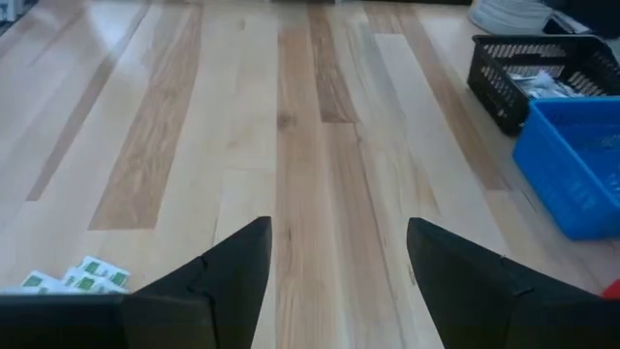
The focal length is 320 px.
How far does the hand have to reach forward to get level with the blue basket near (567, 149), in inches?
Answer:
5.0 in.
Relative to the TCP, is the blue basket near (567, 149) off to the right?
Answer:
Yep.
